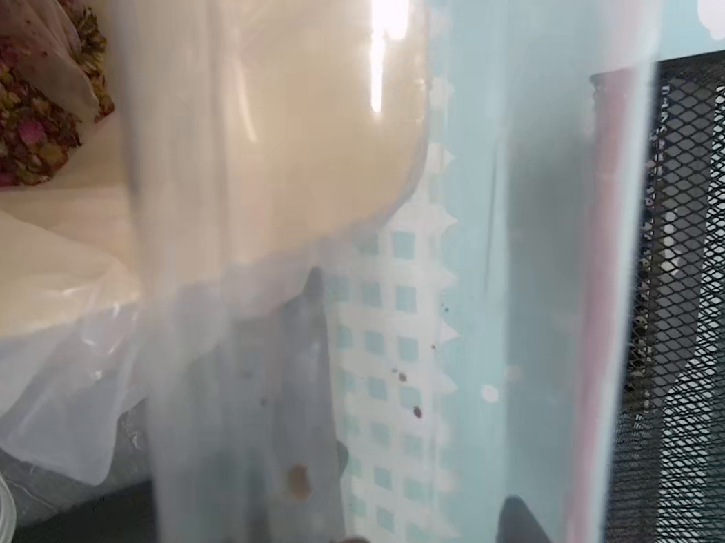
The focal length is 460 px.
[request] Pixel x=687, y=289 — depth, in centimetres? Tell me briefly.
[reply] The camera sees pixel x=687, y=289 at a depth of 24 centimetres.
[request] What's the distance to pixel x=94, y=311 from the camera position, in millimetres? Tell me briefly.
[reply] Measured from the camera, pixel x=94, y=311 is 94 millimetres away.
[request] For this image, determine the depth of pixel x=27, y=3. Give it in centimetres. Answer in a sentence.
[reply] Relative to the camera, pixel x=27, y=3 sits at a depth of 27 centimetres.
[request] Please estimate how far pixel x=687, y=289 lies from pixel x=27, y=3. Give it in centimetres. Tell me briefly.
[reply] Pixel x=687, y=289 and pixel x=27, y=3 sit about 39 centimetres from each other.
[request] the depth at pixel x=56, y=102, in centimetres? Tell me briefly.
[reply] Pixel x=56, y=102 appears at a camera distance of 30 centimetres.
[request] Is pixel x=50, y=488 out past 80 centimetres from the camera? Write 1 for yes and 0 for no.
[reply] 0
